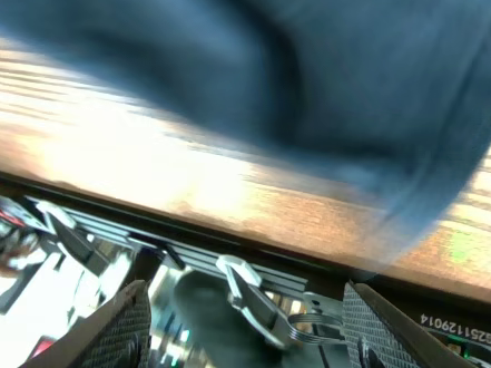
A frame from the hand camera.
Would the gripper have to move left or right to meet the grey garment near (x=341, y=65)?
Right.
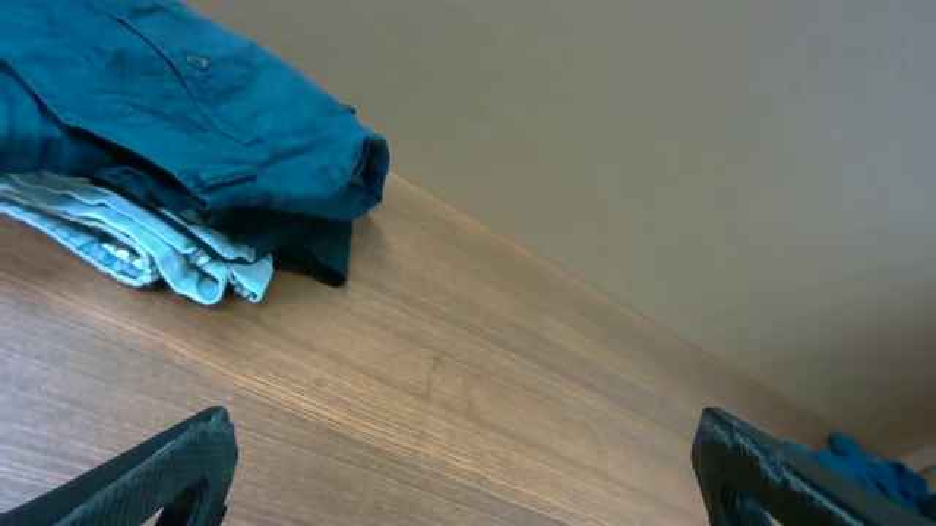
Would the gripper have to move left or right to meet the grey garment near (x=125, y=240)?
Left.
